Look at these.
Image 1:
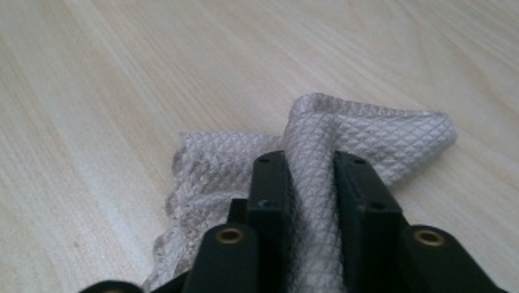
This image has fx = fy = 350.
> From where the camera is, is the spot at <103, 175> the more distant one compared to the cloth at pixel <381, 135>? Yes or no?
Yes
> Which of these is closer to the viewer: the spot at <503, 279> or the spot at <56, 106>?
The spot at <503, 279> is nearer the lens.
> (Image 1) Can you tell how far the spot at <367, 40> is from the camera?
Looks like 151 mm.
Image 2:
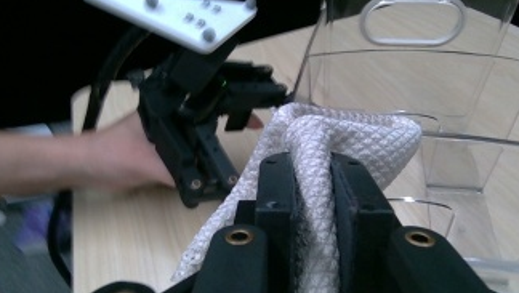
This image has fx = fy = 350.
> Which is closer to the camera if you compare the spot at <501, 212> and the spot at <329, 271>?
The nearer one is the spot at <329, 271>.
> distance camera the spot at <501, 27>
About 254 mm from the camera.
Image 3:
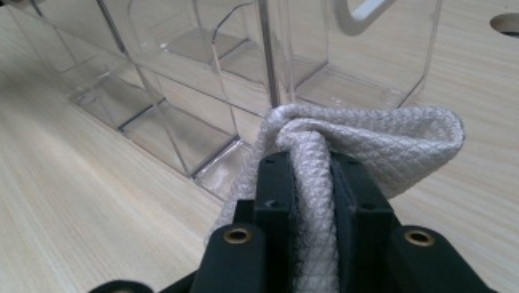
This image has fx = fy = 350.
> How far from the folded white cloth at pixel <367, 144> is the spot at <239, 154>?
128 mm or so.
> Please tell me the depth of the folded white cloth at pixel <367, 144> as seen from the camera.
About 103 mm.
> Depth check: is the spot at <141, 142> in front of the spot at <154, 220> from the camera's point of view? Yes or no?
No
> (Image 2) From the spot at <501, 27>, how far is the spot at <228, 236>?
~284 mm
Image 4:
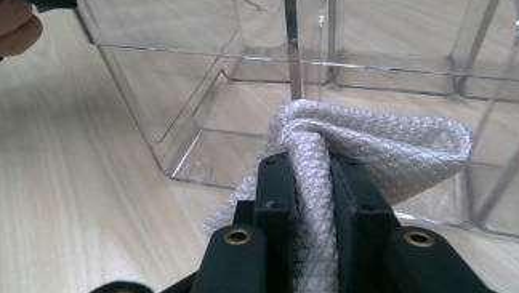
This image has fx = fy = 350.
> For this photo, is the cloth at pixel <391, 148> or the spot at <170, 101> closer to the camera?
The nearer one is the cloth at pixel <391, 148>.
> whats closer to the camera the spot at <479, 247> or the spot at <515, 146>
The spot at <479, 247> is nearer.
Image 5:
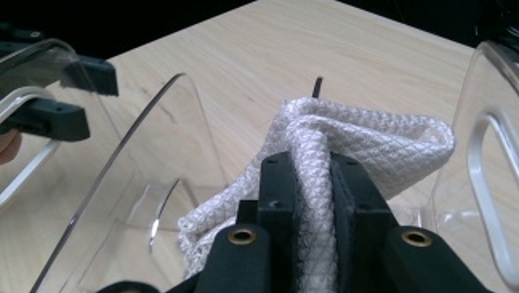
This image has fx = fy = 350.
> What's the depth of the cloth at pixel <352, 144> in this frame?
The cloth at pixel <352, 144> sits about 108 mm away.
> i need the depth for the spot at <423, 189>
About 273 mm.
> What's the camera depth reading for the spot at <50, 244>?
279 mm or so.
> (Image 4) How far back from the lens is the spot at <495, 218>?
Around 157 mm.
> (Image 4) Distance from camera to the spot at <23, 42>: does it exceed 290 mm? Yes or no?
No
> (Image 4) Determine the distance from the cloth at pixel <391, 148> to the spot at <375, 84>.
Roughly 150 mm.
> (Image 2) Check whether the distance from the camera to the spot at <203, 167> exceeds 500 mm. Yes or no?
No
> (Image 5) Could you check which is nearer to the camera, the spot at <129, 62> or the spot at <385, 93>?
Closer: the spot at <385, 93>
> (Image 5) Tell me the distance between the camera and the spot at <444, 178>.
Somewhere near 274 mm.
